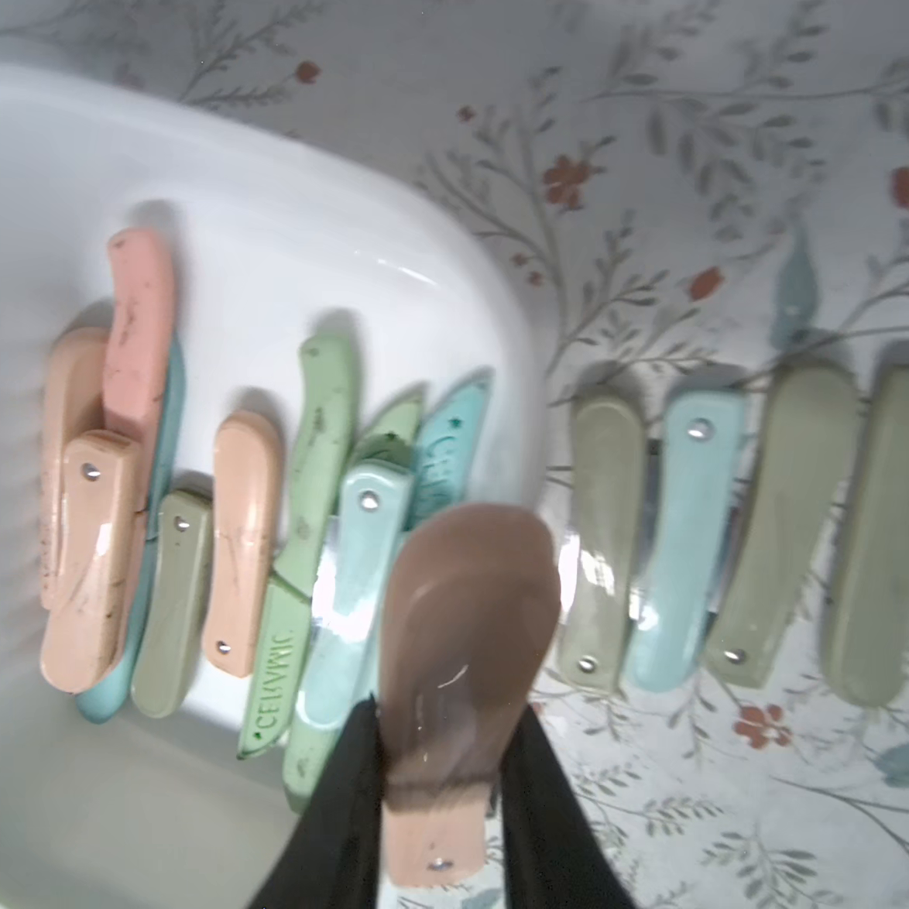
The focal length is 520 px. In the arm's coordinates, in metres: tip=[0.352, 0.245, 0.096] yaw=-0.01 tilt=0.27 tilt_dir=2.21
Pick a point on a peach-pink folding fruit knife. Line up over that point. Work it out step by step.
Peach-pink folding fruit knife: pixel (464, 648)
Going straight down, the gripper lands at: (452, 732)
Gap right in the picture ≈ 0.004 m
Gap up in the picture ≈ 0.028 m
Picture right, in the arm's axes = (cos(yaw), sin(yaw)) = (cos(-0.01), sin(-0.01)) = (1.000, -0.010)
Picture up, in the arm's axes = (-sin(yaw), cos(yaw)) = (0.010, 1.000)
Move = gap right × picture right + gap up × picture up = 0.004 × (1.000, -0.010) + 0.028 × (0.010, 1.000) = (0.004, 0.028) m
Target = tip + move = (0.352, 0.245) + (0.004, 0.028) = (0.356, 0.273) m
Distance to move = √(0.004² + 0.028²) = 0.028 m
Lined up before the move (within 0.02 m)? 0.028 ≥ 0.02, so no
